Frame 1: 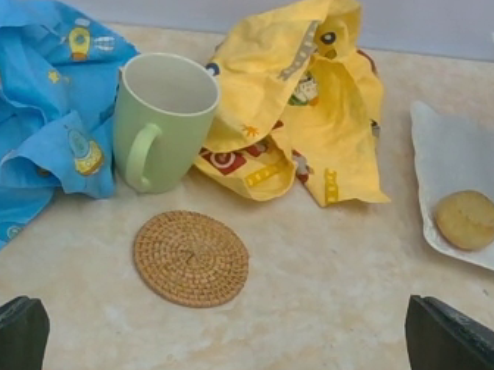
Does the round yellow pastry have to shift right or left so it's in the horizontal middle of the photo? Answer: left
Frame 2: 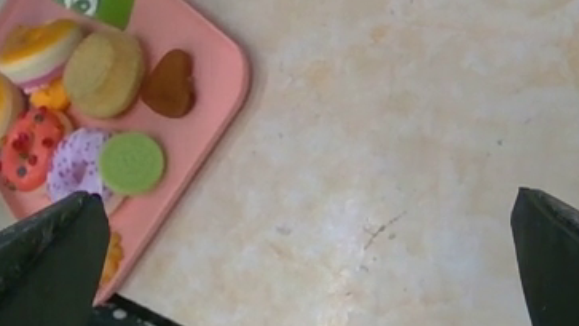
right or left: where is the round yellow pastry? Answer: left
